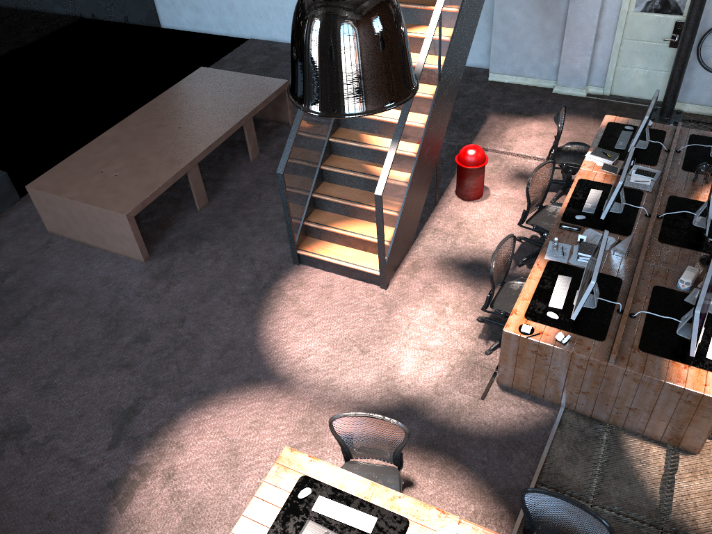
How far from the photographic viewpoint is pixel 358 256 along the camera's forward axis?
6.99 m

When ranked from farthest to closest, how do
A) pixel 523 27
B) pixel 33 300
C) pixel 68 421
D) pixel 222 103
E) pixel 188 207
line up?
pixel 523 27 > pixel 222 103 > pixel 188 207 > pixel 33 300 > pixel 68 421

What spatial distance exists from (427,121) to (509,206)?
69.5 inches

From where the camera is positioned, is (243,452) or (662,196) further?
(662,196)

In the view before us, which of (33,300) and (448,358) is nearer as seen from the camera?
(448,358)

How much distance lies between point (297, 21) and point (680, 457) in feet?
16.1

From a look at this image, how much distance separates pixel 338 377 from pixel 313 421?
21.0 inches

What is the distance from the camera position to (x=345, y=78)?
188 cm

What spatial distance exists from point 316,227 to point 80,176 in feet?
10.3

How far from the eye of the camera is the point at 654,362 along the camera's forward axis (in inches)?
195

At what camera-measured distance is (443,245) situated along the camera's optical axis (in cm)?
737

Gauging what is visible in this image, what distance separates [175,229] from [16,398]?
278 centimetres

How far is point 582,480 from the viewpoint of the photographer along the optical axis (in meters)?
5.03

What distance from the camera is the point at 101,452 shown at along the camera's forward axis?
555cm

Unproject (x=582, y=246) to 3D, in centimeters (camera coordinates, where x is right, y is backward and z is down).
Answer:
(217, -592, -20)

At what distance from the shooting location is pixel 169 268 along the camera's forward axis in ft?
24.3

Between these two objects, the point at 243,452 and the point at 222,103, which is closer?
the point at 243,452

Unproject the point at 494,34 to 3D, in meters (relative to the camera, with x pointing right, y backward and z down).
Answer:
(2.26, -10.04, -3.79)

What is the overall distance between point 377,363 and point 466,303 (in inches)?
48.8

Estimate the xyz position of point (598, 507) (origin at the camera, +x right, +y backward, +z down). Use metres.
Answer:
(1.91, -4.86, 1.89)

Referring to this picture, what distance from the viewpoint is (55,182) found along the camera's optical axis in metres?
7.66

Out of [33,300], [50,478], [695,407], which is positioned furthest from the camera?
[33,300]

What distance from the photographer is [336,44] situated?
183 centimetres
